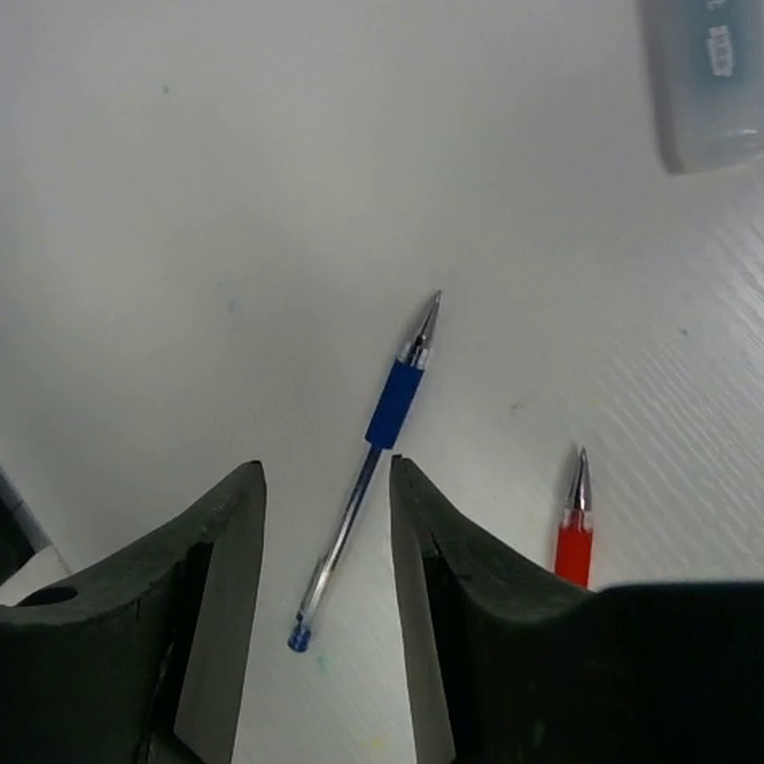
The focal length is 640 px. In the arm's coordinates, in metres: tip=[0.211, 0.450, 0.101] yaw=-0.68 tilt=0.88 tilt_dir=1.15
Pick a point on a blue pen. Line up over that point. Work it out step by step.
Blue pen: pixel (407, 369)
Spot straight below the gripper: (388, 443)
Offset right in the image ≈ 0.007 m
Offset up in the image ≈ 0.023 m
Image right, in the arm's axes = (cos(yaw), sin(yaw)) = (cos(-0.68), sin(-0.68)) = (0.778, -0.629)
Image up, in the arm's axes = (-sin(yaw), cos(yaw)) = (0.629, 0.778)
Move = offset right · image right + offset up · image up = 0.007 · (0.778, -0.629) + 0.023 · (0.629, 0.778) = (0.020, 0.013) m
New position = tip + move = (0.211, 0.450) + (0.020, 0.013) = (0.231, 0.463) m
Length of the move = √(0.020² + 0.013²) = 0.024 m
Already lined up (within 0.02 m)? 0.024 ≥ 0.02, so no
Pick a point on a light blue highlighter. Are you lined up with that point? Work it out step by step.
Light blue highlighter: pixel (705, 44)
Spot straight below the gripper: (388, 443)
Offset right in the image ≈ 0.090 m
Offset up in the image ≈ 0.108 m
Image right, in the arm's axes = (cos(yaw), sin(yaw)) = (cos(-0.68), sin(-0.68)) = (0.778, -0.629)
Image up, in the arm's axes = (-sin(yaw), cos(yaw)) = (0.629, 0.778)
Move = offset right · image right + offset up · image up = 0.090 · (0.778, -0.629) + 0.108 · (0.629, 0.778) = (0.138, 0.027) m
New position = tip + move = (0.211, 0.450) + (0.138, 0.027) = (0.349, 0.477) m
Length of the move = √(0.138² + 0.027²) = 0.141 m
Lined up (within 0.02 m)? 0.141 ≥ 0.02, so no
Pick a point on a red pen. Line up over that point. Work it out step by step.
Red pen: pixel (573, 558)
Spot straight below the gripper: (388, 443)
Offset right in the image ≈ 0.057 m
Offset up in the image ≈ -0.035 m
Image right, in the arm's axes = (cos(yaw), sin(yaw)) = (cos(-0.68), sin(-0.68)) = (0.778, -0.629)
Image up, in the arm's axes = (-sin(yaw), cos(yaw)) = (0.629, 0.778)
Move = offset right · image right + offset up · image up = 0.057 · (0.778, -0.629) + (-0.035) · (0.629, 0.778) = (0.022, -0.063) m
New position = tip + move = (0.211, 0.450) + (0.022, -0.063) = (0.233, 0.387) m
Length of the move = √(0.022² + (-0.063)²) = 0.067 m
Already lined up (within 0.02 m)? 0.067 ≥ 0.02, so no
